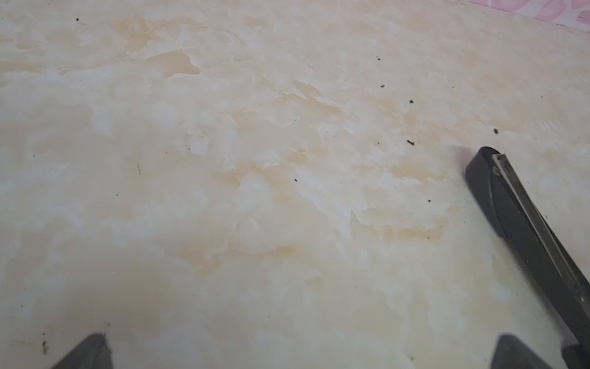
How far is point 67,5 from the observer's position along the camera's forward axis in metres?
0.318

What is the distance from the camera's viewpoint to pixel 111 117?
0.898 feet

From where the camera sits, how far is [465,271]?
289 millimetres

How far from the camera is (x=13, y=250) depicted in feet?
0.706

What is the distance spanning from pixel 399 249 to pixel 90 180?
8.09 inches

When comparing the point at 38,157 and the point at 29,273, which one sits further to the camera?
the point at 38,157

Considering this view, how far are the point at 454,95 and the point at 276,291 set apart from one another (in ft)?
0.905

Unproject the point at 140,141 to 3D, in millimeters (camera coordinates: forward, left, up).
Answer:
(270, 105, 28)

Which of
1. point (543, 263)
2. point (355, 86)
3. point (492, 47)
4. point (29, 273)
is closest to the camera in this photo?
point (29, 273)

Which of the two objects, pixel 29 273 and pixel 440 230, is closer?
pixel 29 273

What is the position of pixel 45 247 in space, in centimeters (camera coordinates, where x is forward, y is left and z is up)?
(22.0, 13.4, -3.0)

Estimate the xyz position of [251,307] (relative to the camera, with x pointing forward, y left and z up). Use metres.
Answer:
(0.235, 0.025, -0.063)

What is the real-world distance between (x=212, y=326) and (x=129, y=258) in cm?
5.8

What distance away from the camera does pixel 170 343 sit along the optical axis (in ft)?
0.704

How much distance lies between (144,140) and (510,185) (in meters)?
0.271

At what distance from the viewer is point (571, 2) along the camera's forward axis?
584 millimetres

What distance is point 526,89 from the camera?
44.4 centimetres

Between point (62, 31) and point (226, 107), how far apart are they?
0.463 ft

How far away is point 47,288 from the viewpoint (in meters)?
0.211

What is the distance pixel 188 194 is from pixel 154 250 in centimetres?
4.0

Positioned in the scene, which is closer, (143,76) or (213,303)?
(213,303)

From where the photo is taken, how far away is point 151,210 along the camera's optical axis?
248mm

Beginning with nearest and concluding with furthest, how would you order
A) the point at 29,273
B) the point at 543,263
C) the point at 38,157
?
the point at 29,273 < the point at 38,157 < the point at 543,263
